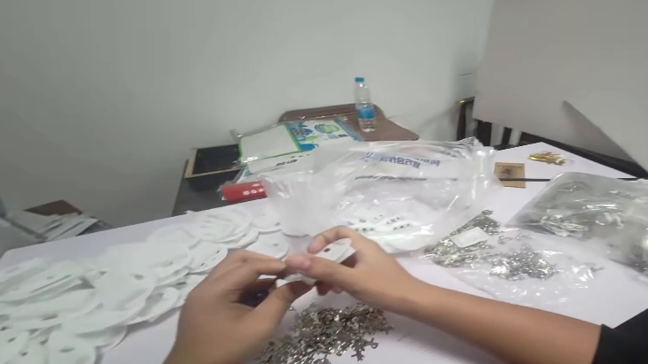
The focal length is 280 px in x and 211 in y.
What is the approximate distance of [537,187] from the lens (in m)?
0.52

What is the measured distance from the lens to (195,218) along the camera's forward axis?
0.56 metres

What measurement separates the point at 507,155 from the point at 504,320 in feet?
2.24

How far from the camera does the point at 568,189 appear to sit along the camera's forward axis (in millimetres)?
392

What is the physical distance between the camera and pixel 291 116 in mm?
1383

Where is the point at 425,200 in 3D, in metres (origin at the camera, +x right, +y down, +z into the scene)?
(0.197, 0.041, 0.556)

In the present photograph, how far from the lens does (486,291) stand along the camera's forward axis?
300mm

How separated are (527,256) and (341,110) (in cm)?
124.0

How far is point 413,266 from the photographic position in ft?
1.24

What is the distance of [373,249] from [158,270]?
1.080 feet

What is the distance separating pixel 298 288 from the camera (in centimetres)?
25.1

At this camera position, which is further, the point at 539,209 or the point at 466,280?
the point at 539,209

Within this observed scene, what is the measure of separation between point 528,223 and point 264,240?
1.509 ft

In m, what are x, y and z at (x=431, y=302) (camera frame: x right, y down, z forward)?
(0.082, 0.132, 0.202)

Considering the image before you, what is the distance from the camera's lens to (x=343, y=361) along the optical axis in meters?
0.28

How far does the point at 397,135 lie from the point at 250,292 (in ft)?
3.16

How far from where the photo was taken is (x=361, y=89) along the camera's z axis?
3.722 ft

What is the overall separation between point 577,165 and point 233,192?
2.781 feet

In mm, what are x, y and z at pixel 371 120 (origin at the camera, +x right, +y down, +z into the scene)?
(181, -306, 1161)
